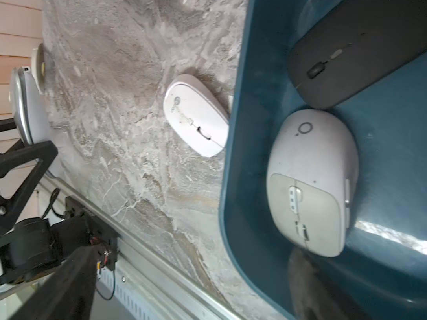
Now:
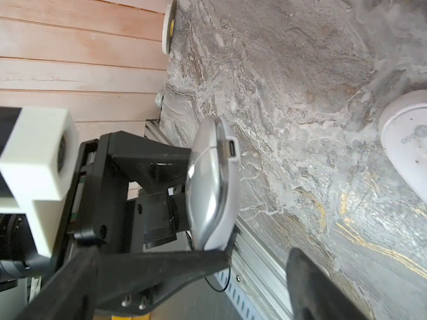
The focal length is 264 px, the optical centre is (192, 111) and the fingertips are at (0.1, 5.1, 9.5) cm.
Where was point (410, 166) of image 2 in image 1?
[179, 127]
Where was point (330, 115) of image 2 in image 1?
[149, 109]
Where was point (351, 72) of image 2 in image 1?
[152, 73]
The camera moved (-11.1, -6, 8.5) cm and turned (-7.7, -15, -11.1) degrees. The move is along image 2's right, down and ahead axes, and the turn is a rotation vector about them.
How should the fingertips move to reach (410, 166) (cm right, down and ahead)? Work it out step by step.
In image 1: (179, 127)
Lens distortion: small
Without the rotation = (179, 127) rotated by (7.7, 15, 11.1) degrees = (249, 95)
Disparity in x = 249 - 410 = -161 px
Pixels from centre = 249 - 192 = 57 px
Depth = (focal length × move right - pixels from centre × move ahead) / disparity = (264 × (-11.1) - 57 × 8.5) / (-161) = (-2930.4 - 484.5) / (-161) = -3414.9 / (-161) = 21.2 cm
Right of the camera ≈ 17.6 cm
Down from the camera ≈ 4.2 cm
From the fingertips = (right, down, depth) - fingertips = (17.6, 4.2, 21.2) - (0.1, 5.1, 9.5) = (17.5, -0.9, 11.7) cm
If I closed now, would that point be between the fingertips? no
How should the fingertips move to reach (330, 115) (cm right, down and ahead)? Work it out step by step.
In image 1: (149, 109)
Lens distortion: small
Without the rotation = (149, 109) rotated by (7.7, 15, 11.1) degrees = (223, 72)
Disparity in x = 223 - 330 = -107 px
Pixels from centre = 223 - 192 = 31 px
Depth = (focal length × move right - pixels from centre × move ahead) / disparity = (264 × (-11.1) - 31 × 8.5) / (-107) = (-2930.4 - 263.5) / (-107) = -3193.9 / (-107) = 29.8 cm
Right of the camera = (x - centre x) × depth / focal length = (330 - 192) × 29.8 / 264 = 15.6 cm
Down from the camera = (y - centre y) × depth / focal length = (115 - 111) × 29.8 / 264 = 0.5 cm
From the fingertips = (right, down, depth) - fingertips = (15.6, 0.5, 29.8) - (0.1, 5.1, 9.5) = (15.5, -4.6, 20.3) cm
If I closed now, would that point be between the fingertips? no
